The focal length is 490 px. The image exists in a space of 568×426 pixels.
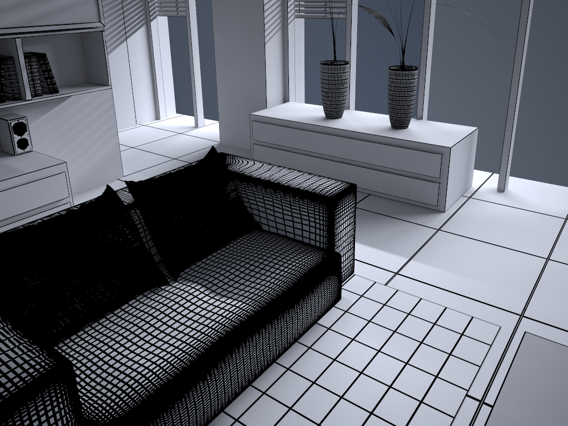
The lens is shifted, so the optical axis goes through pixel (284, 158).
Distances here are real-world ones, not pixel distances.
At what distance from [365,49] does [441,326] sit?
12.7 m

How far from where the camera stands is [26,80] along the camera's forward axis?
294 cm

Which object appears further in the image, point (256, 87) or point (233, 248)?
point (256, 87)

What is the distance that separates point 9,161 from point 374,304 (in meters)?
2.31

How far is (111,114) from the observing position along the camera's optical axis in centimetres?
377

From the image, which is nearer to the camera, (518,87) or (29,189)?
(29,189)

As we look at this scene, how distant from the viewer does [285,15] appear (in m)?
4.26

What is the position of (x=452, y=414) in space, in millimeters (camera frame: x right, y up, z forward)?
(581, -882, 1689)

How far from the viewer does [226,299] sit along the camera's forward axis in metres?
1.84

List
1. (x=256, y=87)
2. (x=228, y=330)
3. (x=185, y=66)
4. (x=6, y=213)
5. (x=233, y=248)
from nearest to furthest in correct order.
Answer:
(x=228, y=330)
(x=233, y=248)
(x=6, y=213)
(x=256, y=87)
(x=185, y=66)

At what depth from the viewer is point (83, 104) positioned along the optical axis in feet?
11.7

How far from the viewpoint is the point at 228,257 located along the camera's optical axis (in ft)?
7.04

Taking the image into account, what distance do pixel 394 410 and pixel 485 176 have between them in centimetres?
255

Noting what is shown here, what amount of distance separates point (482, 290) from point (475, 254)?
36 centimetres

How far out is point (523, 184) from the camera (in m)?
3.66

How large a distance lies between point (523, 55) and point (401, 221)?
1365mm

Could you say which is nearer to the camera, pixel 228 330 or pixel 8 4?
pixel 228 330

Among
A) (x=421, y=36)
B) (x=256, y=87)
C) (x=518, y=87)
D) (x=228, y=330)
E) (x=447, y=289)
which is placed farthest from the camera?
(x=421, y=36)

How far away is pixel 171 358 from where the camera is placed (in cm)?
153

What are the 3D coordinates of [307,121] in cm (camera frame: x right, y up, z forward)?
(18, 29, 377)

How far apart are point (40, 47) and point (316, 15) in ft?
7.21

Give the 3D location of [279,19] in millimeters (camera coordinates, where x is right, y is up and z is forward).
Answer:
(-36, 1210, 4241)

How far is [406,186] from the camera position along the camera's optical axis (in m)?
3.32
